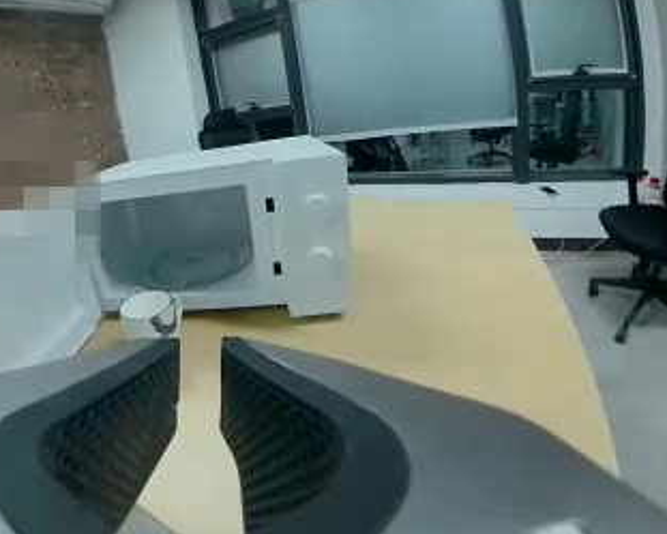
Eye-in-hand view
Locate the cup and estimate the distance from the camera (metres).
<151, 314>, 0.41 meters
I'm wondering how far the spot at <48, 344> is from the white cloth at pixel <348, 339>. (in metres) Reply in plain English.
I don't see a white cloth.
